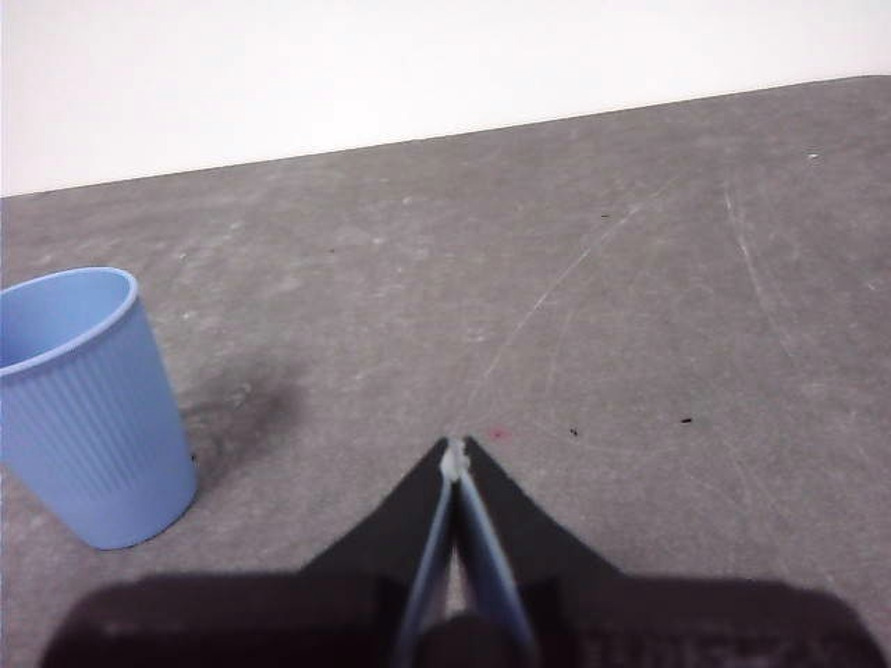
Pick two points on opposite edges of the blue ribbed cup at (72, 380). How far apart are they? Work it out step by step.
Real size ≈ 12.3 cm
Endpoints: (40, 279), (125, 545)
Apparent size = √((125 - 40)² + (545 - 279)²) = 279 px
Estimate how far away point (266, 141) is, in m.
0.730
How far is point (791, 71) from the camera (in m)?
0.690
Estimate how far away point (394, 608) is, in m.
0.068
